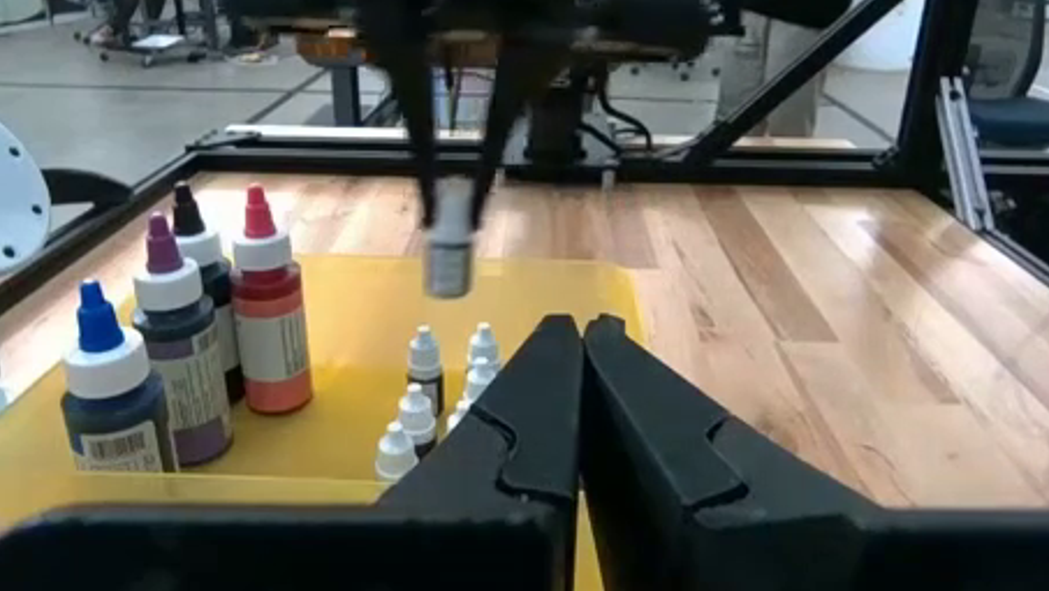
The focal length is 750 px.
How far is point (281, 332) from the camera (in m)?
0.374
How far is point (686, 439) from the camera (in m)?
0.068
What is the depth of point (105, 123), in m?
3.301
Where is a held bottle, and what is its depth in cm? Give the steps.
Position in the image: (448, 263)
Opposite edges: (450, 177), (450, 297)
Span in pixels = 297 - 177 = 120 px
Real span ≈ 5.0 cm
Distance from the camera = focal length · real span / span in pixels = 750 · 5.0 / 120 = 31.2 cm
